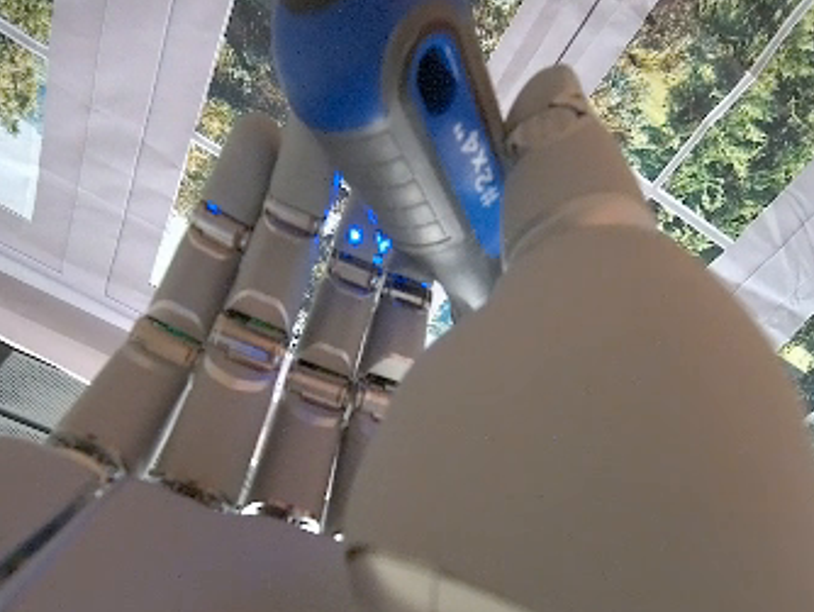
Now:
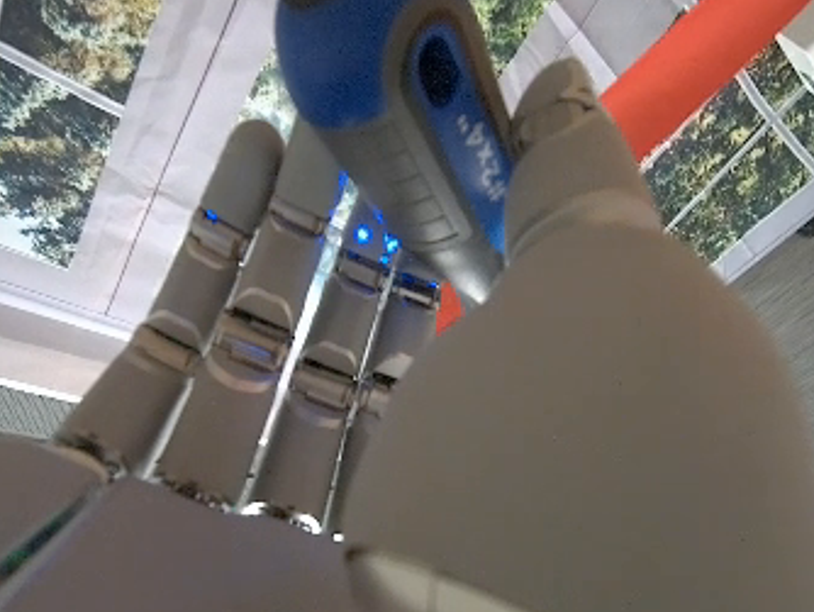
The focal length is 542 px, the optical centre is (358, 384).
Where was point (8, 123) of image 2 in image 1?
hidden
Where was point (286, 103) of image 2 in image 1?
hidden
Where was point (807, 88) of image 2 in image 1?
out of view
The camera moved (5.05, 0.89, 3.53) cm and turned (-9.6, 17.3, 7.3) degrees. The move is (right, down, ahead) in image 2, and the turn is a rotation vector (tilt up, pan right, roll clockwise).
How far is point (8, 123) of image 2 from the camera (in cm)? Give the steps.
Same point in image 1: hidden, so can't triangulate
Estimated depth ≈ 52.9 cm
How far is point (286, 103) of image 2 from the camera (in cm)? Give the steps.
Same point in image 1: hidden, so can't triangulate
Estimated depth ≈ 56.8 cm
